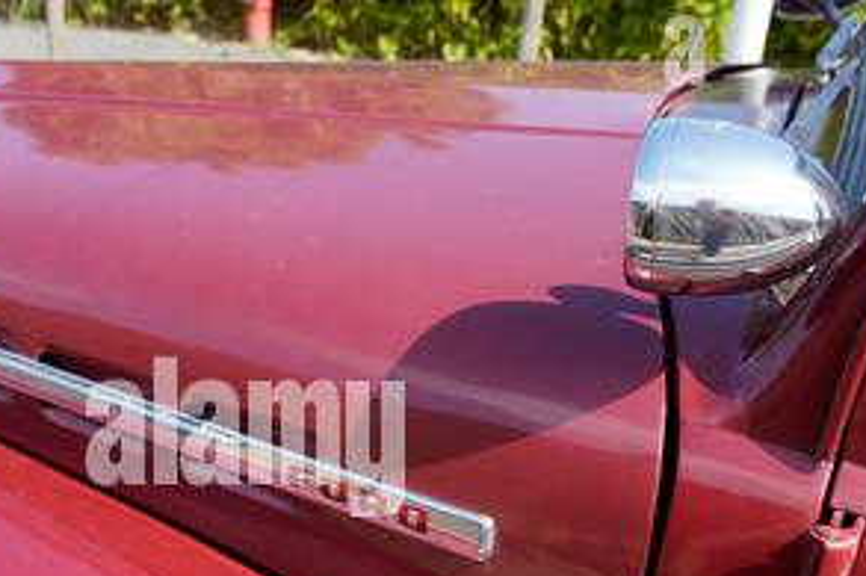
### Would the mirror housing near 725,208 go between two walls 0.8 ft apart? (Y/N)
Y.

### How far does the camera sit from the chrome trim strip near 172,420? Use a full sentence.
The camera sees the chrome trim strip near 172,420 at a depth of 6.0 ft.

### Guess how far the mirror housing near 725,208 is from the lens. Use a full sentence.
The mirror housing near 725,208 sits 5.0 ft from the camera.

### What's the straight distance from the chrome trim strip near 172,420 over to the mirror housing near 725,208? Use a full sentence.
From the chrome trim strip near 172,420 to the mirror housing near 725,208 it is 1.9 ft.

